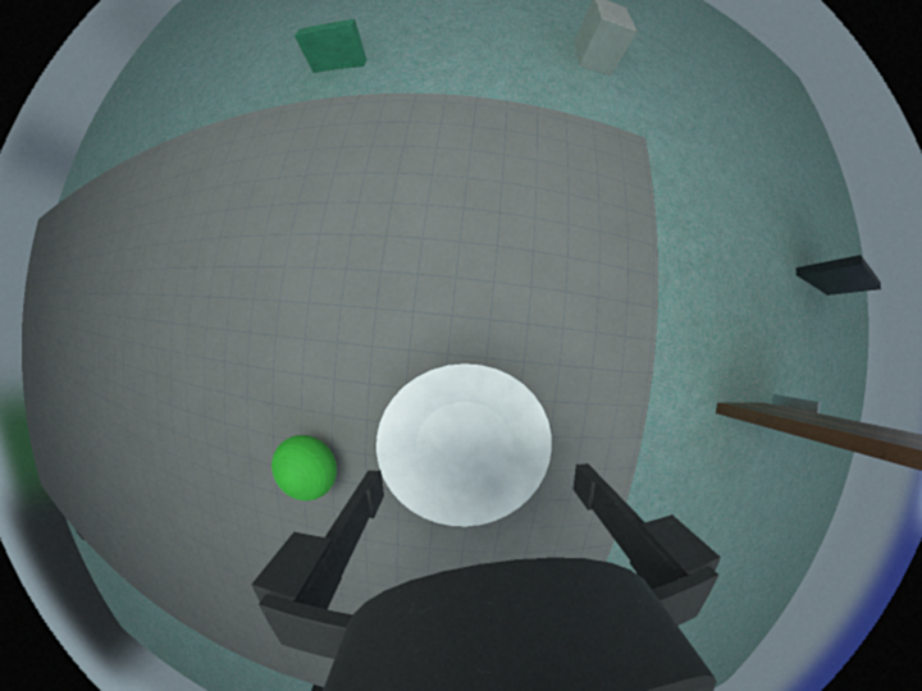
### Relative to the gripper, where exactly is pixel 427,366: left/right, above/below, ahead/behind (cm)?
The fingertips need to go 4.2cm left, 4.8cm up and 14.5cm forward.

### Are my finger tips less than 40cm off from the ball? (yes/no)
Yes.

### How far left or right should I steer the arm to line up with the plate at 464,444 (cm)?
Roughly 0.6cm left for the plate.

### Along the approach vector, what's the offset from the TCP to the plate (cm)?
About 14.0cm, forward only.

